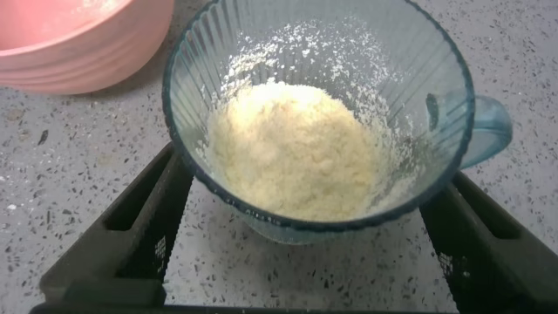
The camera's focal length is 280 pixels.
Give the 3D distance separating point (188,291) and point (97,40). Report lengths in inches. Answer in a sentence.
A straight line from point (188,291) to point (97,40) would be 5.4 in long.
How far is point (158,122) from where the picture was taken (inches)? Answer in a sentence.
The z-distance from the camera to point (158,122) is 7.6 in.
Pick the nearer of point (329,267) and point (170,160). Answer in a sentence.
Comparing point (329,267) with point (170,160), the nearer to the camera is point (170,160).
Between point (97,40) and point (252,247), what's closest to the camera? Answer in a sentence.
Between point (97,40) and point (252,247), the one closer to the camera is point (97,40).
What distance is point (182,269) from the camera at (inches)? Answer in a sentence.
Point (182,269) lies at roughly 6.2 in from the camera.
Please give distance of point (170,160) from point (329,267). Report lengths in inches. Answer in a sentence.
In the real scene, point (170,160) and point (329,267) are separated by 4.3 in, point to point.
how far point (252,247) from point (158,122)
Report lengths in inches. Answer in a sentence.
The distance of point (252,247) from point (158,122) is about 4.2 in.
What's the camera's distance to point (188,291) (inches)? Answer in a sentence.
The distance between the camera and point (188,291) comes out to 6.1 in.
